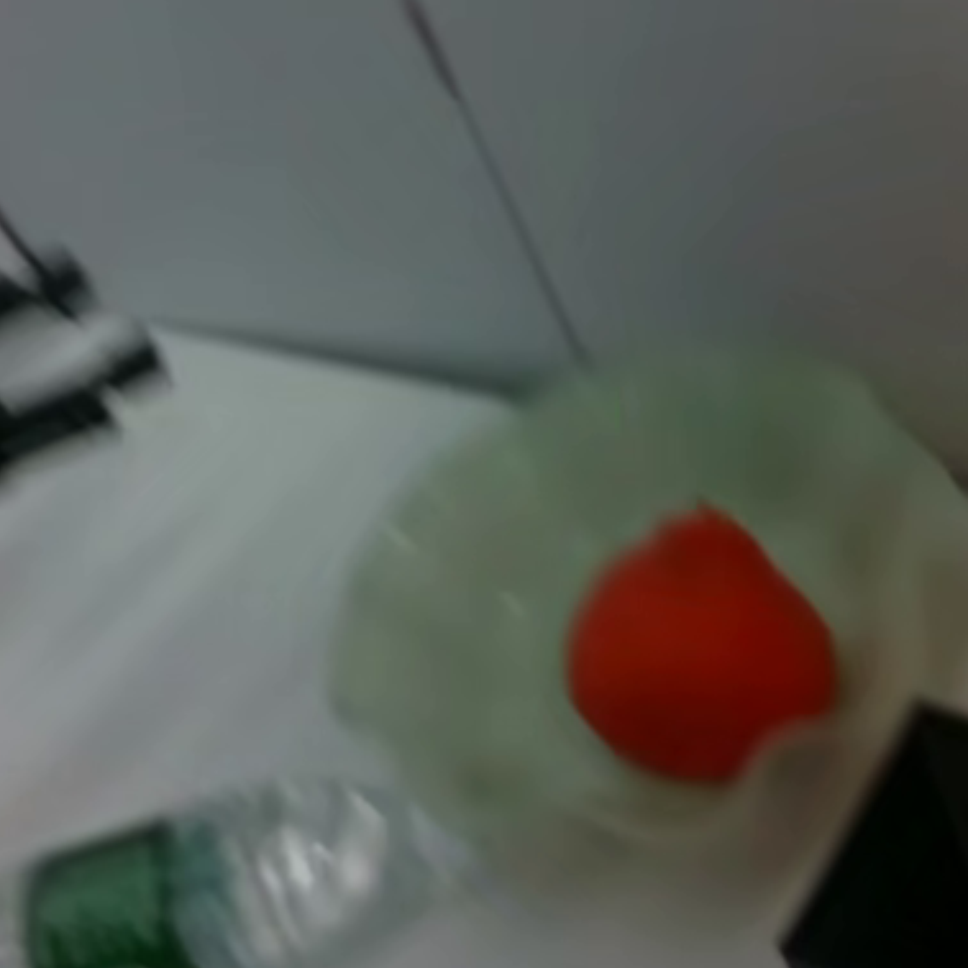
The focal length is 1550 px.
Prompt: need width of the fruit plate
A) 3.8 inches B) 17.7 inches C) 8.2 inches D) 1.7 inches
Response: C

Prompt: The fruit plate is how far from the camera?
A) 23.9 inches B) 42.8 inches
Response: A

